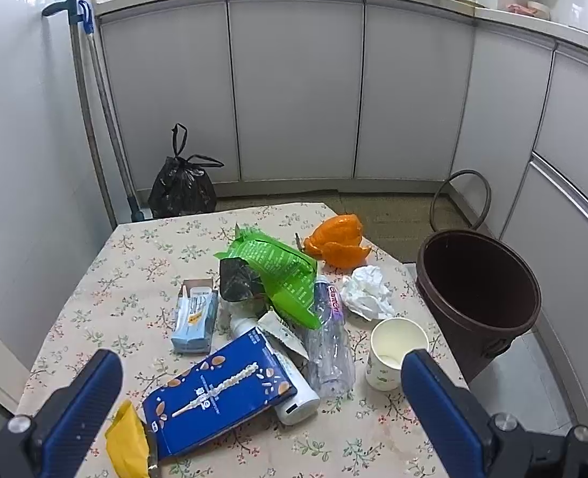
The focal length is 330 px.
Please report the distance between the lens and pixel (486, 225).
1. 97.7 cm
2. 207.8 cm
1
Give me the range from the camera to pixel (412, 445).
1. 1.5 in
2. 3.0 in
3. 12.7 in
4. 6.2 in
3
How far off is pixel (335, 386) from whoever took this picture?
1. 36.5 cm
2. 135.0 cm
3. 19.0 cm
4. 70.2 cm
1
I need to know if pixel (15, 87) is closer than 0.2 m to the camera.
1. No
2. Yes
1
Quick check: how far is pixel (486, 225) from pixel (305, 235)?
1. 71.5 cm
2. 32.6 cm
1
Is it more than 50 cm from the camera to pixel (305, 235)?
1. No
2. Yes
2
